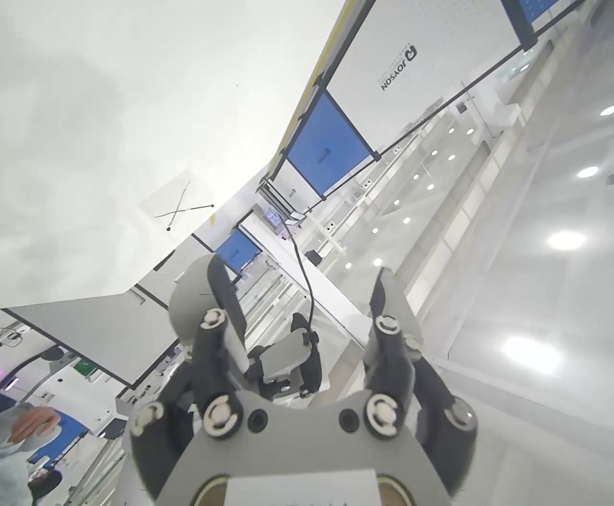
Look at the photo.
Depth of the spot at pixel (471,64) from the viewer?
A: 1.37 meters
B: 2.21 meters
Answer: A
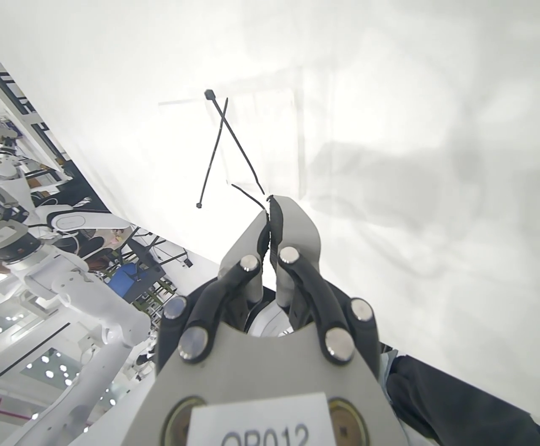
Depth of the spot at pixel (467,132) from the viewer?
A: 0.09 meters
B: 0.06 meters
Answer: A
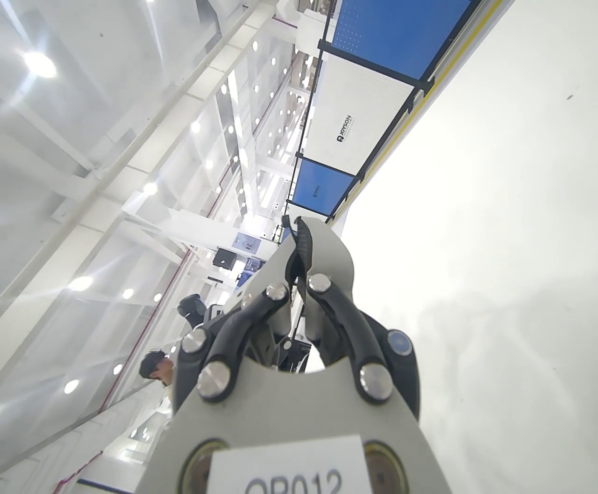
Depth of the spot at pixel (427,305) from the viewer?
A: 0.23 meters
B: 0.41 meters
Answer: A
